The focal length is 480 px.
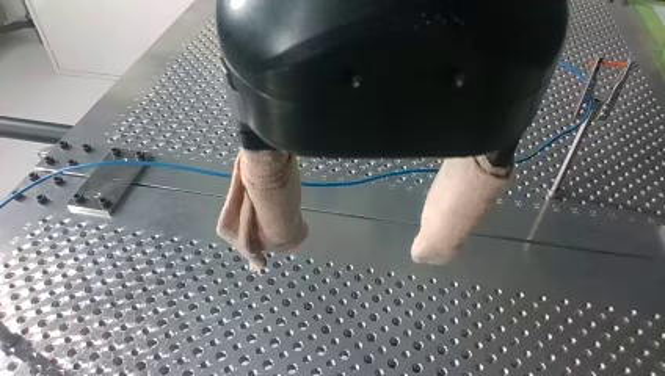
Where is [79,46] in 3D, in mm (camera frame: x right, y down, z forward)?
(-997, -605, 1843)

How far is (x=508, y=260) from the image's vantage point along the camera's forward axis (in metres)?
0.472

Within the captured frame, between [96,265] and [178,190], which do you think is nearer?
[96,265]

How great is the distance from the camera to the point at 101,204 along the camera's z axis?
1.650ft

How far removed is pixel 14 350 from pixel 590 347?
482mm

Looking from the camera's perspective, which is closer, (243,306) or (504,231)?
(243,306)

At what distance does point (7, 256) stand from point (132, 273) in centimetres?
12.8

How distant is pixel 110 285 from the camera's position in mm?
441

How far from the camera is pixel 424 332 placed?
412 millimetres

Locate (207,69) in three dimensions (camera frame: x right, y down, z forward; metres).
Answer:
(-0.195, -0.200, 0.717)

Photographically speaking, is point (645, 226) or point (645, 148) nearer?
point (645, 226)

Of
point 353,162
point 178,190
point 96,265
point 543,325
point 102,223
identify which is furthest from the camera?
point 353,162

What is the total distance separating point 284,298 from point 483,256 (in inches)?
7.92

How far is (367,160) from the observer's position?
0.578 m

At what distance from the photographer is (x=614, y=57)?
769 millimetres

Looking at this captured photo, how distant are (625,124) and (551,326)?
36.2cm

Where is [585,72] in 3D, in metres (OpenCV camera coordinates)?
(0.380, -0.199, 0.733)

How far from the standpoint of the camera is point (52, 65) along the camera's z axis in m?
1.956

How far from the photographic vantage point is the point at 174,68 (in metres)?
0.716

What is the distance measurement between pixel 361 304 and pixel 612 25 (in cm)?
75.3

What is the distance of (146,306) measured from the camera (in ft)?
1.399

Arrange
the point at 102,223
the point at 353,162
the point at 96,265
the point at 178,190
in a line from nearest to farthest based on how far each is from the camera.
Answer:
1. the point at 96,265
2. the point at 102,223
3. the point at 178,190
4. the point at 353,162

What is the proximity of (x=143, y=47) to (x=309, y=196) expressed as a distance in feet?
5.133
